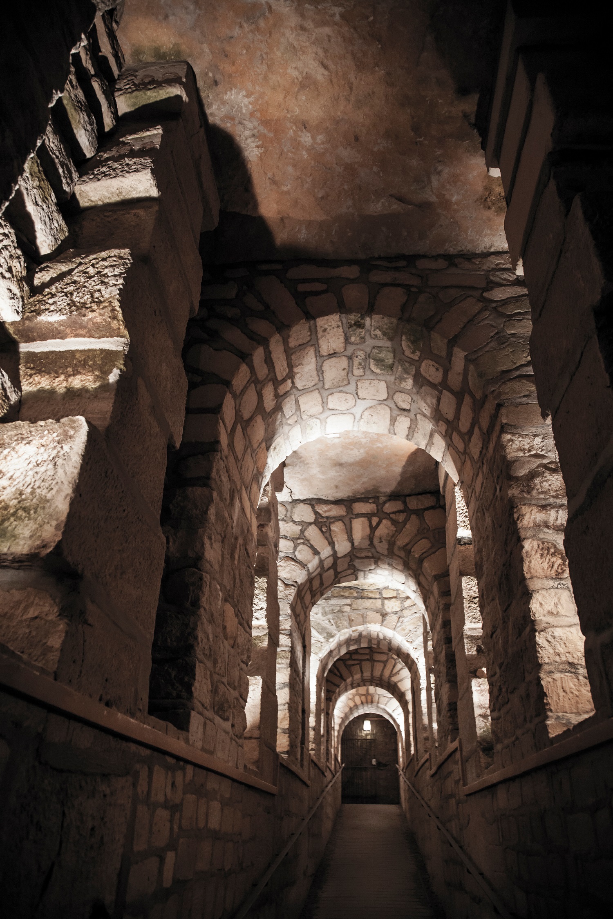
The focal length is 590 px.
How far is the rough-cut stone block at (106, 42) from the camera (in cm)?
236.5
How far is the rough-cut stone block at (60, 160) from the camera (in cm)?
202.7
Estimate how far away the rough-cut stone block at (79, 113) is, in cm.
215.8
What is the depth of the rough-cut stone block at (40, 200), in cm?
188.5
